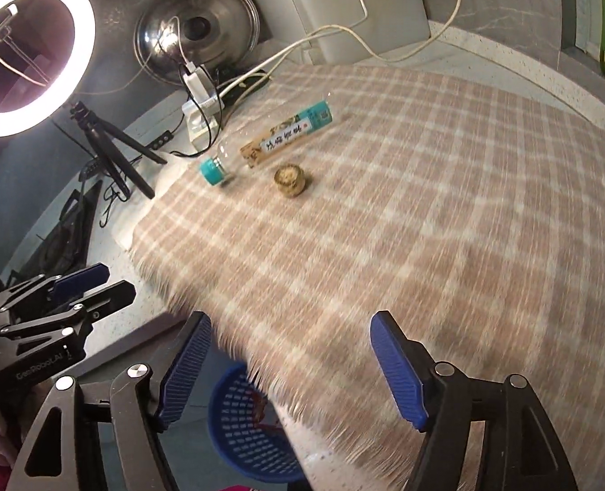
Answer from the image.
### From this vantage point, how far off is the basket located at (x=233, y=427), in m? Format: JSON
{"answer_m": 0.465}

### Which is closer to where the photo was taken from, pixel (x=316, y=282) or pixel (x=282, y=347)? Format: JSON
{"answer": "pixel (x=282, y=347)"}

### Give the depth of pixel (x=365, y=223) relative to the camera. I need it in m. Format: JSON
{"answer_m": 0.242}

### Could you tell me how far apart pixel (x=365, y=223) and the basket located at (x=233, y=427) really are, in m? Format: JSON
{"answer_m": 0.496}

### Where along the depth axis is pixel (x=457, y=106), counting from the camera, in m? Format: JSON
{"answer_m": 0.285}

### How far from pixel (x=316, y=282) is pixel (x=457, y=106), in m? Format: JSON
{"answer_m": 0.292}

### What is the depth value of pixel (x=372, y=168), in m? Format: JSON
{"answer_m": 0.274}

